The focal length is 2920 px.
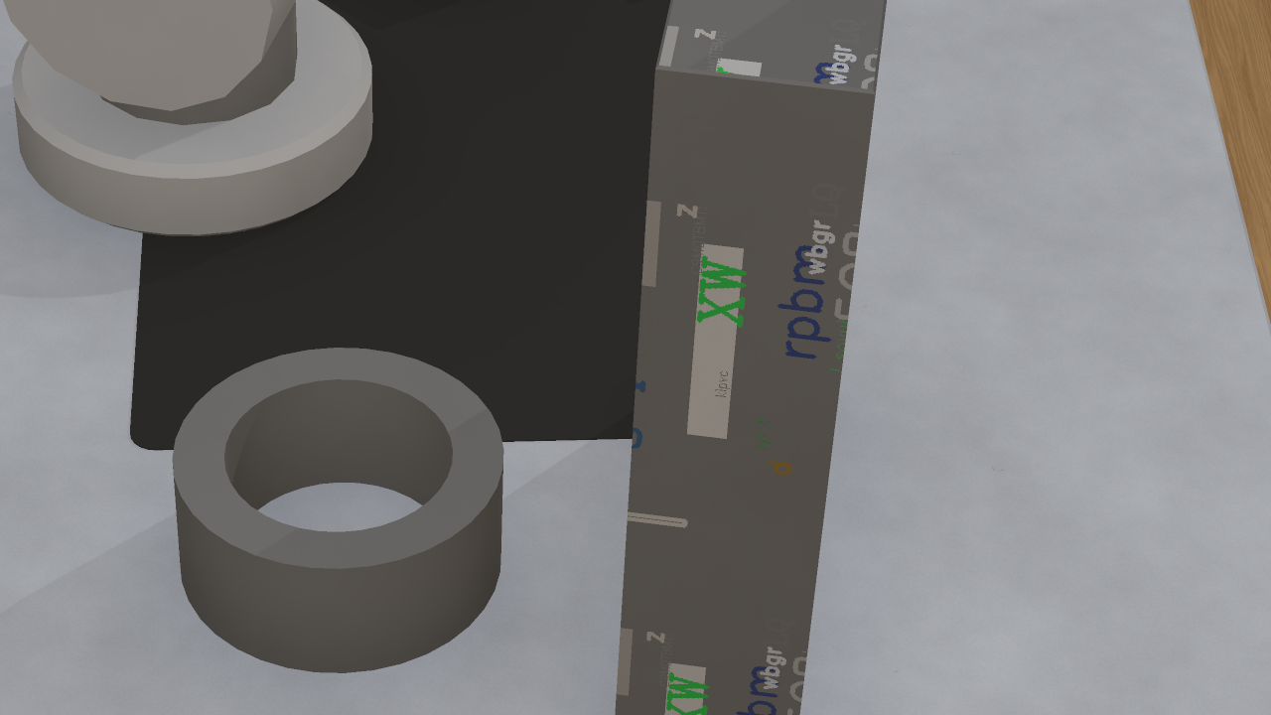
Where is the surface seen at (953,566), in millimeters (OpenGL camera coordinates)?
(111, -73, -1016)

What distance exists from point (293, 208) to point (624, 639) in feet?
1.065

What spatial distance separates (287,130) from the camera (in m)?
1.134

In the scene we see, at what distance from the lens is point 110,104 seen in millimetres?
1141

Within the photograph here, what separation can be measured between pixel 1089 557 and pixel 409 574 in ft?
0.805

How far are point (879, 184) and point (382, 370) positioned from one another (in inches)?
10.56

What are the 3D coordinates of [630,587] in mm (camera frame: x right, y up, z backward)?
(-2, -68, -867)

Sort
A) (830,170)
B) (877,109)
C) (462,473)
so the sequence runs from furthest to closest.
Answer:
(877,109)
(462,473)
(830,170)

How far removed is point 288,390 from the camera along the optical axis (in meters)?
0.999

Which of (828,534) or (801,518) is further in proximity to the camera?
(828,534)

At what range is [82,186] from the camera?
3.700ft

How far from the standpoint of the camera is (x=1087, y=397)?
1089 millimetres

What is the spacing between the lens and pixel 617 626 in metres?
0.986

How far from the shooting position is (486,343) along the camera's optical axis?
1.096m

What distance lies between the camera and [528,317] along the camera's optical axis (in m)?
1.108

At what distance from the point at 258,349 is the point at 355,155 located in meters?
0.112

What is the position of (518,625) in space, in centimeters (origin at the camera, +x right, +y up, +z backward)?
(-3.9, -9.0, -98.4)

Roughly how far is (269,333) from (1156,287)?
34.5 centimetres

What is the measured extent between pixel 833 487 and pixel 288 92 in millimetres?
279

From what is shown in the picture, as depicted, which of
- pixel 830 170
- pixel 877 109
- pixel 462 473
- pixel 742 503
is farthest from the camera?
pixel 877 109

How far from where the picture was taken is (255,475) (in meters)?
1.010

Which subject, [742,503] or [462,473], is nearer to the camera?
[742,503]

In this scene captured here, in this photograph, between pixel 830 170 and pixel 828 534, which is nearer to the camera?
pixel 830 170
